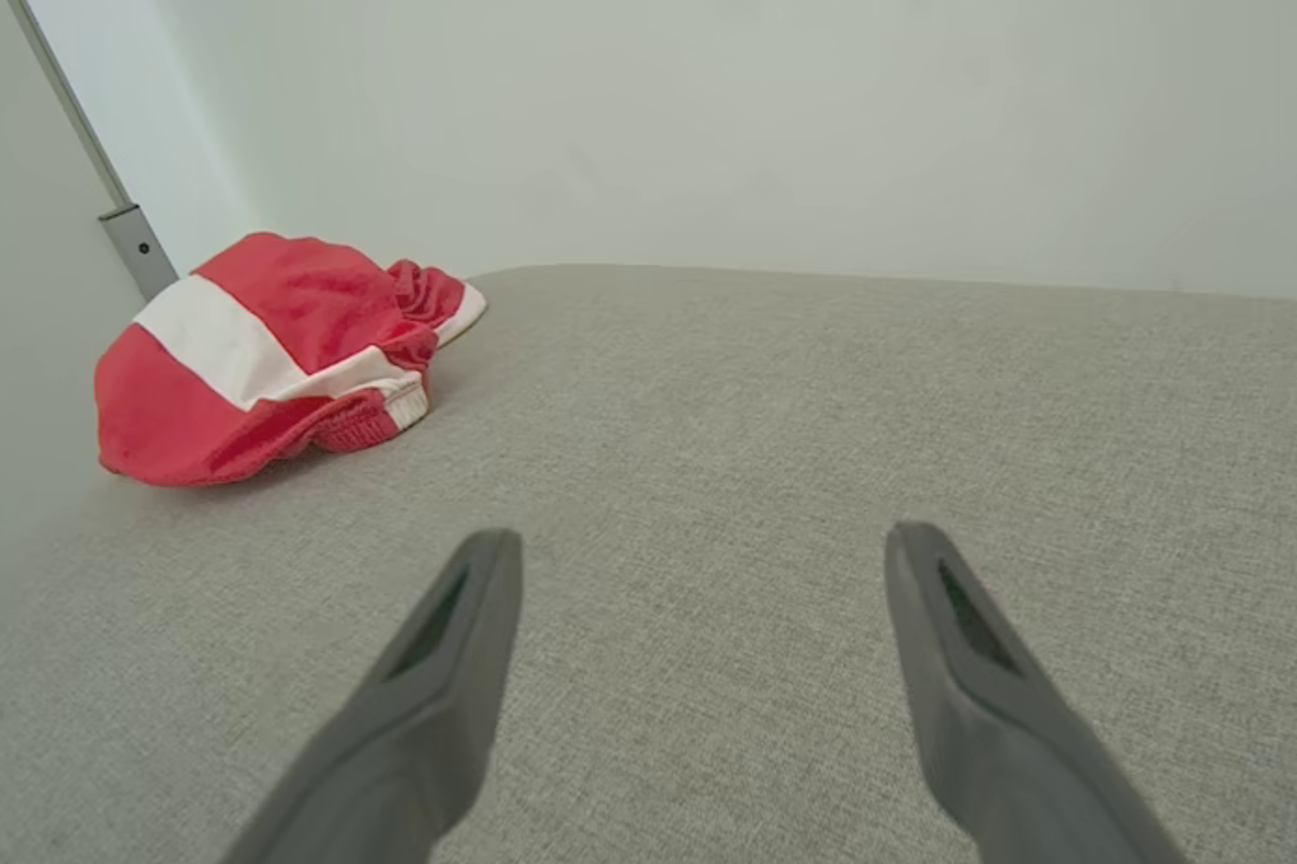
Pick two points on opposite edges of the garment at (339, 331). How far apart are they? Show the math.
Physical size ≈ 19.9 cm
Opposite edges: (95, 396), (479, 295)
Apparent size = √((479 - 95)² + (396 - 295)²) = 397 px
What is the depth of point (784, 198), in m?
0.658
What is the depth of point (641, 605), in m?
0.251
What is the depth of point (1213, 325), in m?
0.314
